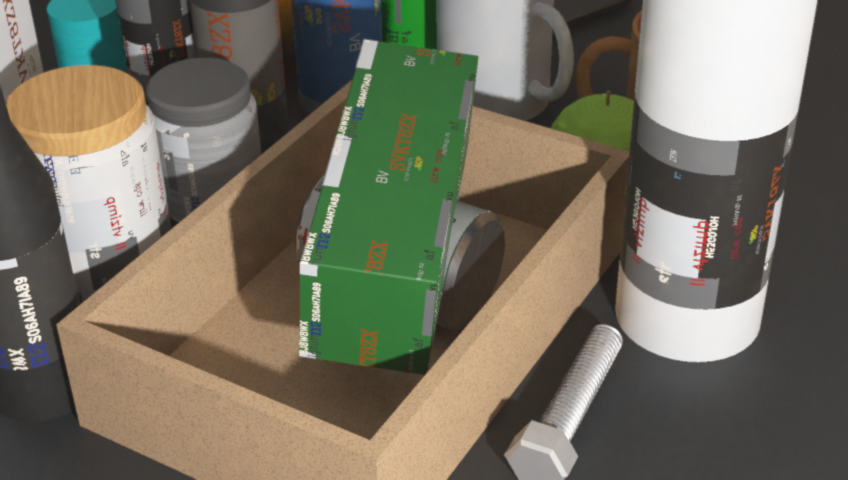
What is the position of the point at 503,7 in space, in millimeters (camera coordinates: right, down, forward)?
(56, -162, 959)

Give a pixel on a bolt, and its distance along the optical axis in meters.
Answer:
[564, 412], 0.741 meters

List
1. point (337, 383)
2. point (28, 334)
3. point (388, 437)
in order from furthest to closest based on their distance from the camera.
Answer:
point (337, 383)
point (28, 334)
point (388, 437)

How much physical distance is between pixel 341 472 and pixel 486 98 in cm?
41.0

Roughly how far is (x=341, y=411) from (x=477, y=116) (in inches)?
8.84

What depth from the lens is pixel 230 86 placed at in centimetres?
88.2

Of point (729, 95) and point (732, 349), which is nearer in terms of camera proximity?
point (729, 95)

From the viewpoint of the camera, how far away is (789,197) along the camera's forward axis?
37.00 inches

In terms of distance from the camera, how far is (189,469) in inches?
29.08

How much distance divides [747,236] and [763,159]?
0.050 m

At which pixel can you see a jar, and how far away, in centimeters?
[202, 129], 87.2 centimeters

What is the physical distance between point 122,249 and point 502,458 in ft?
0.817

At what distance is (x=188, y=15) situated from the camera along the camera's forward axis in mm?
958

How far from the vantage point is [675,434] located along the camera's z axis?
0.762m

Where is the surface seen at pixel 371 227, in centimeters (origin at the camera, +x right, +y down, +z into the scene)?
(-2.7, -0.6, 71.3)

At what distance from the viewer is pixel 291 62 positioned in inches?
43.21

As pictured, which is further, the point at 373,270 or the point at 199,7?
the point at 199,7

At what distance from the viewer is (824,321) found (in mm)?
836

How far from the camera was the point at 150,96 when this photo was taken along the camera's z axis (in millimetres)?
876
